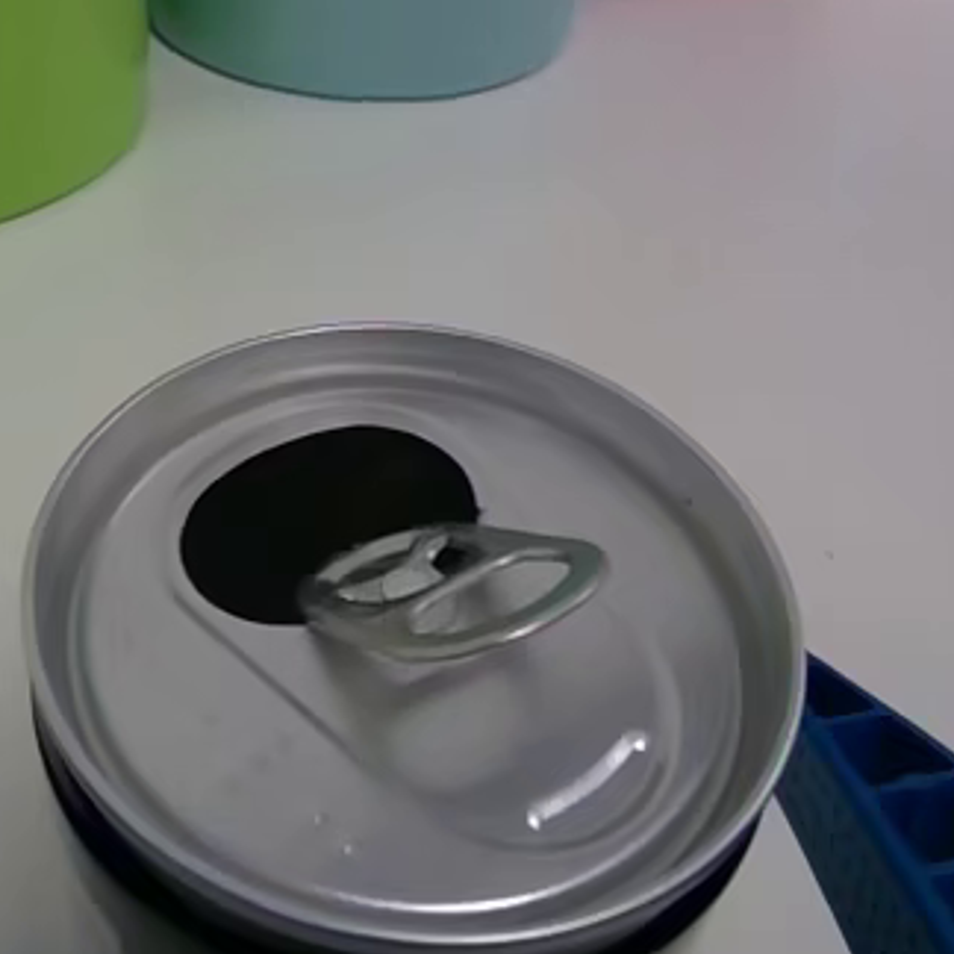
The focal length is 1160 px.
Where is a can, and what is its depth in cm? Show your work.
Pixel: (390, 761)
Edge pixels: (57, 802), (764, 802)
Size in the image = 764 − 57 = 707 px
Actual size ≈ 4.3 cm
Depth = focal length × actual size ÷ size in the image = 1160 × 4.3 ÷ 707 = 7.1 cm
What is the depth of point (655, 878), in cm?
6.5
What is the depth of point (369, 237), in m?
0.302
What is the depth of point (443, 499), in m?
0.088
